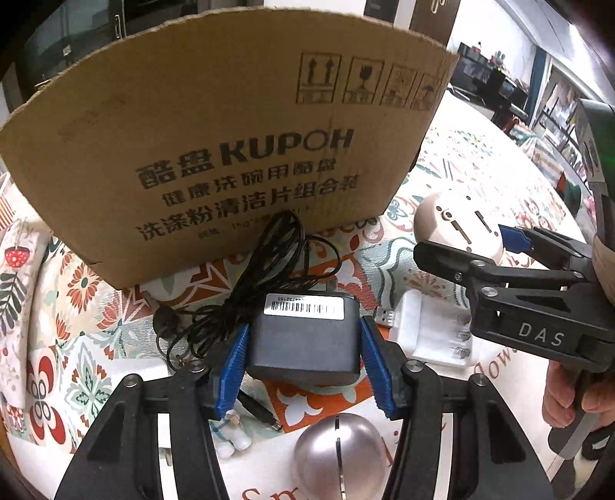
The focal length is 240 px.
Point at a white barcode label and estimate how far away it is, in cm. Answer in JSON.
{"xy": [278, 304], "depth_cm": 10.5}
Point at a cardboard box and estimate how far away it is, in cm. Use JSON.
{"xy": [157, 157], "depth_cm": 7.4}
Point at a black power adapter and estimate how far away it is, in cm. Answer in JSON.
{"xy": [306, 335], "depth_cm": 9.9}
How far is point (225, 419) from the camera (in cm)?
10.1
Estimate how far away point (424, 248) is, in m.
0.125
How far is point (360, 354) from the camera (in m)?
0.100
